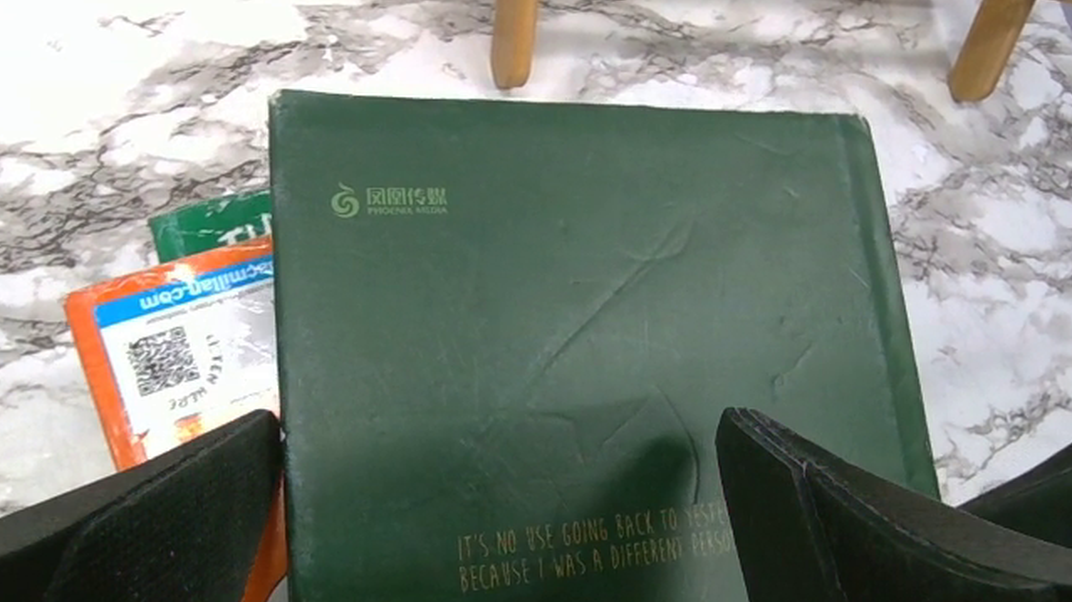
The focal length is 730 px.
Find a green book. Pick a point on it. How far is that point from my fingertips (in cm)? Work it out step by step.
Where the fingertips would meet: pixel (497, 425), depth ≈ 14.9 cm
Green book: pixel (577, 274), depth ≈ 15.9 cm
Forward = object depth − fingertip depth = 15.9 − 14.9 = 1.0 cm
Right of the fingertips ≈ 1.7 cm
Down from the fingertips ≈ -3.2 cm
Straight-line distance = √(forward² + right² + down²) = √(1.0² + 1.7² + (-3.2)²) = 3.8 cm
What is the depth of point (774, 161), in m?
0.18
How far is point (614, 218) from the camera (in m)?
0.16
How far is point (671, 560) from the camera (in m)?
0.15
